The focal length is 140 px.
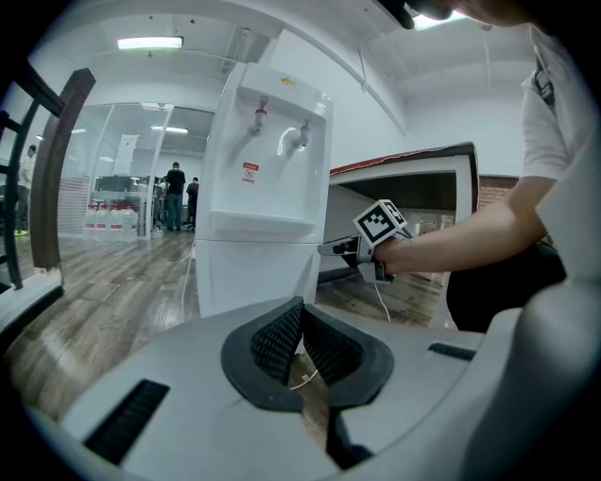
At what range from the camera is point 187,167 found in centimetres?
328.8

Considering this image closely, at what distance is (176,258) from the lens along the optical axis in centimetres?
112.7

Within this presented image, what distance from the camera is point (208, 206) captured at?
235 mm

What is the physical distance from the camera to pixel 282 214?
13.31 inches

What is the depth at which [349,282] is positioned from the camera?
1.10 m

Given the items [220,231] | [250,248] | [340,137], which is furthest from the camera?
[340,137]

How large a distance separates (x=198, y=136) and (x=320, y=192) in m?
5.26

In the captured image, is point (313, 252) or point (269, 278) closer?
point (269, 278)

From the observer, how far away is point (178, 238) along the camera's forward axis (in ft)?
6.54

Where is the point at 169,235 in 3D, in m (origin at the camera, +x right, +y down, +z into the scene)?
(-2.458, -0.077, 2.120)

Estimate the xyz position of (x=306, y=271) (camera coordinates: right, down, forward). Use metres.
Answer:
(0.016, 0.082, 0.368)

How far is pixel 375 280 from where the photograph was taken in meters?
0.28

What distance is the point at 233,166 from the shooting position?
0.27 m

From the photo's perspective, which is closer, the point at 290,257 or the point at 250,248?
the point at 250,248

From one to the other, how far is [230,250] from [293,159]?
0.868ft

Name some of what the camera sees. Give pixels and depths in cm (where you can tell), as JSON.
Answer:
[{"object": "red-and-white label", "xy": [249, 173], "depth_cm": 28.6}, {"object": "water dispenser", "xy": [253, 259]}]

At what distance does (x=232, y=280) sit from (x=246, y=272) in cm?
3.2

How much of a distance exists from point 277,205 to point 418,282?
1523 millimetres
